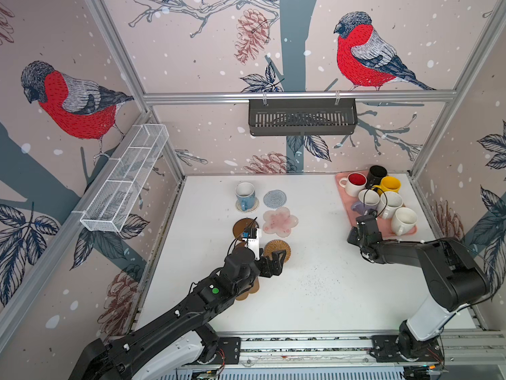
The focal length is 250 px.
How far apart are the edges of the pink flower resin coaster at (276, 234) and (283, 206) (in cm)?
13.2
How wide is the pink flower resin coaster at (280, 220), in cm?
14.8
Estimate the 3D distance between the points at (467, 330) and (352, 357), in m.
0.404
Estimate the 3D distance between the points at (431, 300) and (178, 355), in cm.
58.5
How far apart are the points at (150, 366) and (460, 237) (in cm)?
107.1
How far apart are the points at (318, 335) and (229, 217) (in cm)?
57.3
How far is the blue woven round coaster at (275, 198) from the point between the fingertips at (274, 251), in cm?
37.2
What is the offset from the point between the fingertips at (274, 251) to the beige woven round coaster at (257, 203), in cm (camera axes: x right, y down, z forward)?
-9.1, -14.4, 32.4
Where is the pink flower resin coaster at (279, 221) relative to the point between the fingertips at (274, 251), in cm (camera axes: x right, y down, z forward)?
1.3, -6.9, 25.8
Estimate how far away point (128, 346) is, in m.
0.440
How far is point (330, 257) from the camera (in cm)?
95.2
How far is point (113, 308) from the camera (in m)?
0.801
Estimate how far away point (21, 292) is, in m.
0.507
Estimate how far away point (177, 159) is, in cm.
120.8
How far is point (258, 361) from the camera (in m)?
0.731
